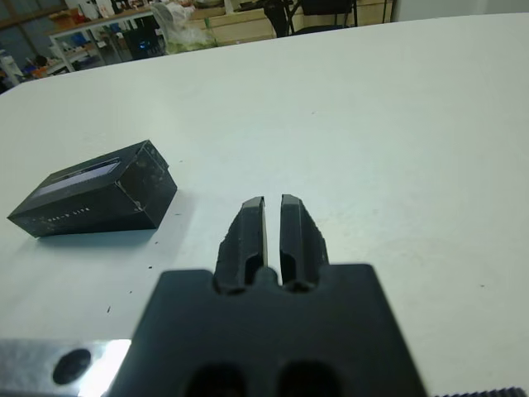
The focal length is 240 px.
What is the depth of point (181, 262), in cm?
16.1
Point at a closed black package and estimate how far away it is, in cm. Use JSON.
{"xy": [91, 194], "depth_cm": 16.1}
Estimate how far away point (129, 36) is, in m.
3.347
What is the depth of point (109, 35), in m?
3.546
